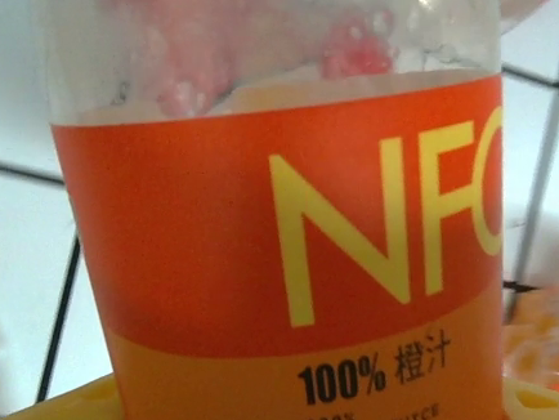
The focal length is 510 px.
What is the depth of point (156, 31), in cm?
4.6
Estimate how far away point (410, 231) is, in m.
0.050
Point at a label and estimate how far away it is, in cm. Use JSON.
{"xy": [294, 266], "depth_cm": 4.7}
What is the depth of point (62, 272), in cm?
20.8
